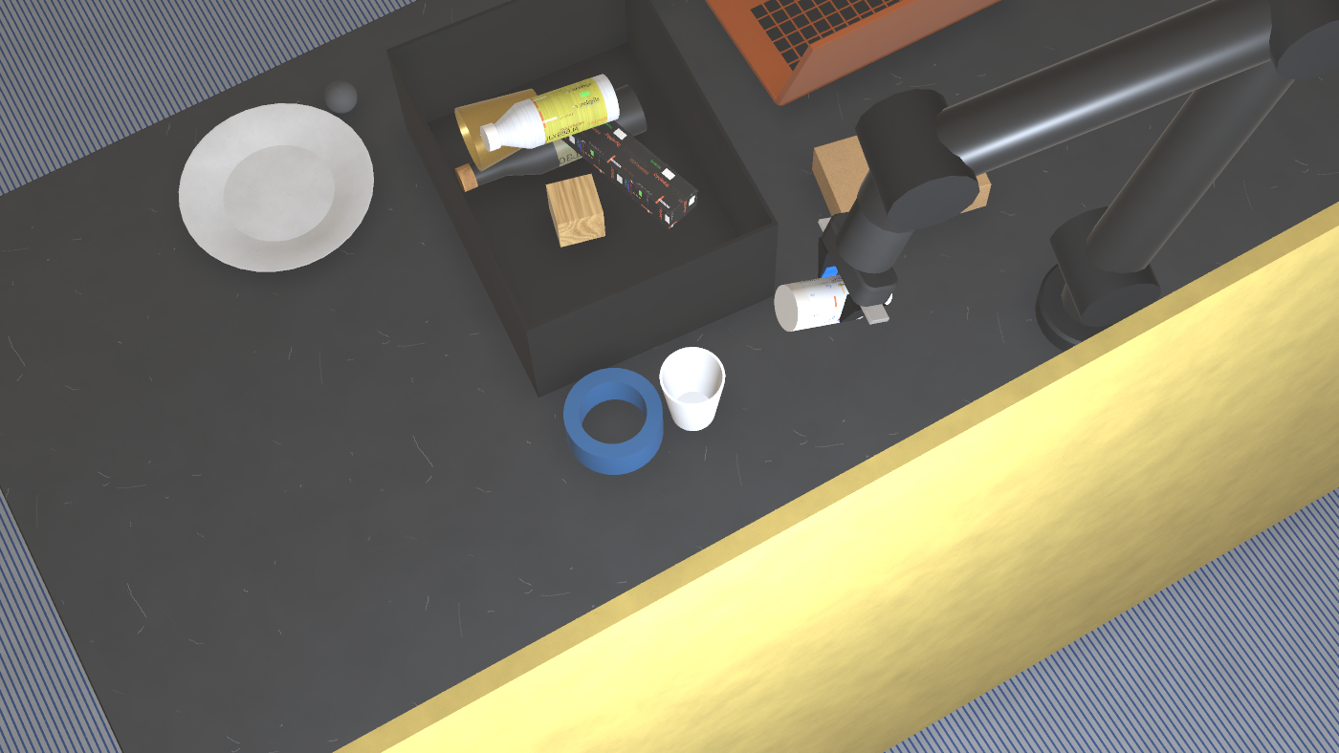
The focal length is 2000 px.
If I'm looking through this camera, how far away is the box @ [636, 171]? Roughly is fine. Tell me briefly.

Roughly 2.3m.

Give me the depth of the ball @ [340, 96]. Roughly is fine. Answer in a sentence.

It's 2.4m away.

So how far away from us is pixel [1287, 685] in this picture? Roughly is fine. Tell me briefly.

About 2.8m.

Give me the depth of the bottle @ [554, 115]. Roughly is fine. Answer in a sentence.

The camera is 2.3m from the bottle @ [554, 115].

From this vantage point, how far off is pixel [1108, 149]? Roughly is fine. Answer in a sentence.

The camera is 2.4m from pixel [1108, 149].

I want to know how far pixel [617, 55] is from the camera. Roughly is fine. Answer in a sentence.

Pixel [617, 55] sits about 2.5m away.

Looking at this photo, what's the depth of pixel [827, 157]? Roughly is fine. Answer in a sentence.

I'd say 2.3m.

Give an estimate of the distance between the box @ [636, 171] and the ball @ [340, 96]. Roughly is fine. Tell me briefly.

0.4m or so.

